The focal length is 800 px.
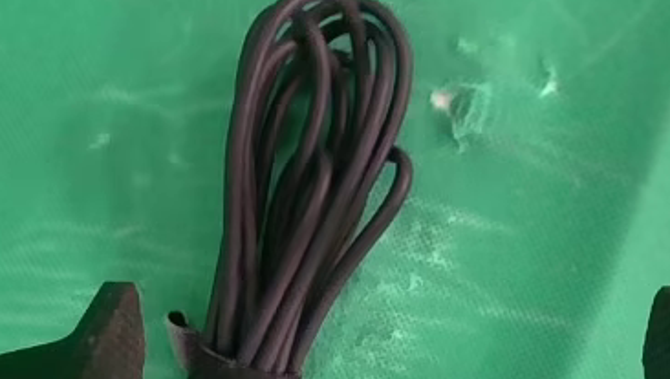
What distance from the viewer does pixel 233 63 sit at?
0.647 ft

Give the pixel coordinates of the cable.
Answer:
(306, 196)

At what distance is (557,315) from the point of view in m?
0.206

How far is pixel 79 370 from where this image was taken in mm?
121

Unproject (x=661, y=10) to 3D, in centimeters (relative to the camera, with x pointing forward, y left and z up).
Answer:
(20.2, -8.2, 4.5)

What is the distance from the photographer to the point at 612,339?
0.207 m

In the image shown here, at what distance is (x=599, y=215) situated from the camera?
0.205 meters

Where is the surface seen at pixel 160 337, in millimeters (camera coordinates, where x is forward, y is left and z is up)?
(201, 44, -38)

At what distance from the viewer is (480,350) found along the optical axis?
0.676ft

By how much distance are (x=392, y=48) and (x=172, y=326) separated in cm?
8.5

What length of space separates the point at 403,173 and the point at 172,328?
2.67 inches

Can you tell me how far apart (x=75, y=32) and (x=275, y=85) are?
0.050m

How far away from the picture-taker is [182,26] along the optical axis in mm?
196

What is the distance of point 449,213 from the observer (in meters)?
0.203

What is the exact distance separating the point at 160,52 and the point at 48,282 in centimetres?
6.4
